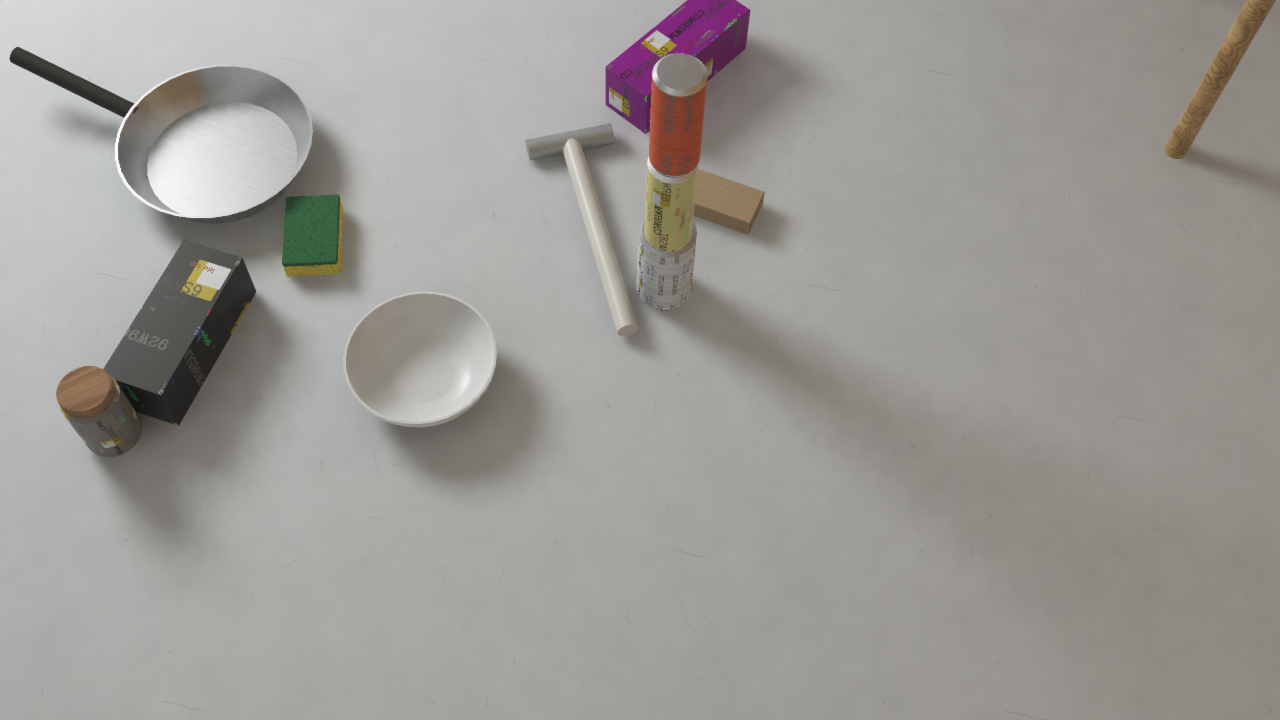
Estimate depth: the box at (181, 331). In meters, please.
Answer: 1.53 meters
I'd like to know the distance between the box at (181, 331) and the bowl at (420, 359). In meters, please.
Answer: 0.27 meters
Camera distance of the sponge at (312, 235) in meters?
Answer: 1.65 meters
